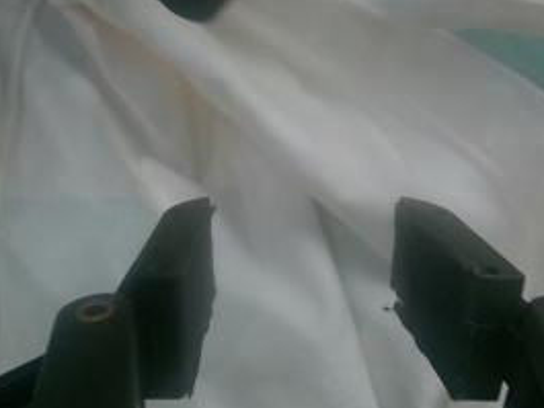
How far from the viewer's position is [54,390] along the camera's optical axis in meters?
0.055

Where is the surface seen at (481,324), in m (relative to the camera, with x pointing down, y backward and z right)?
(0.019, -0.071, 0.033)

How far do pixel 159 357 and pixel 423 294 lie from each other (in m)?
0.048

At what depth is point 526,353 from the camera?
0.065m

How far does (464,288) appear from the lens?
0.240 feet

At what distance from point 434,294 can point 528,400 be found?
21 millimetres

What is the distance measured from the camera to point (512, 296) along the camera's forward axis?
0.071 m

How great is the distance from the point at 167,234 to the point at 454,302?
5.2 centimetres

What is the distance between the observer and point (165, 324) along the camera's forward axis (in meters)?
0.071

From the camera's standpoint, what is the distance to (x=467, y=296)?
0.072 m

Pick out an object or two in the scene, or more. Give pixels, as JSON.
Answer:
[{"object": "white cloth", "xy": [261, 148]}]

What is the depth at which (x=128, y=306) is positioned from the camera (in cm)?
6.9

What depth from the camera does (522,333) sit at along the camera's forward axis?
67mm

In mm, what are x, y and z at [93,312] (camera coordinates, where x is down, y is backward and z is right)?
(17, -68, -28)
